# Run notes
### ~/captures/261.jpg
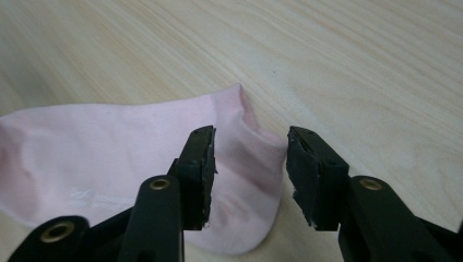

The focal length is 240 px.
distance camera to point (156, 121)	15.6 centimetres.
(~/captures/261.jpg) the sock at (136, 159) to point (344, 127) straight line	12.9 centimetres.
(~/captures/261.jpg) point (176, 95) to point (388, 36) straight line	14.7 centimetres.
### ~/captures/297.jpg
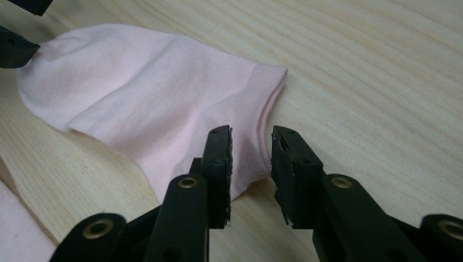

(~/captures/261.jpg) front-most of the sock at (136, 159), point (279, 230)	Point (279, 230).
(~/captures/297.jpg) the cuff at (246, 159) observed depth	10.1 centimetres.
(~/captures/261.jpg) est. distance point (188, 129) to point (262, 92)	5.3 centimetres.
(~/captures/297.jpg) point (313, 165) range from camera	7.1 centimetres.
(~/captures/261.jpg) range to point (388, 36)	15.7 centimetres.
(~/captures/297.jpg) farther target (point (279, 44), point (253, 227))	Point (279, 44).
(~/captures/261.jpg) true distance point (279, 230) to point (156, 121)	10.0 centimetres.
